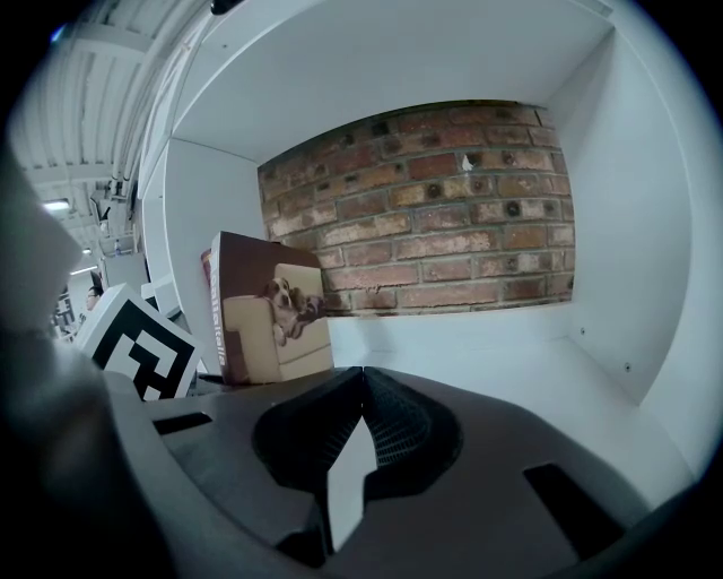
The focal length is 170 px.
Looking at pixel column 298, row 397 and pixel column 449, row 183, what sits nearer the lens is pixel column 298, row 397.
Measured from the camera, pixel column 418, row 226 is 36.0 centimeters away.
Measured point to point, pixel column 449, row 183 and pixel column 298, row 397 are 42.5 centimeters apart.
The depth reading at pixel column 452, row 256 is 35.3 centimeters.
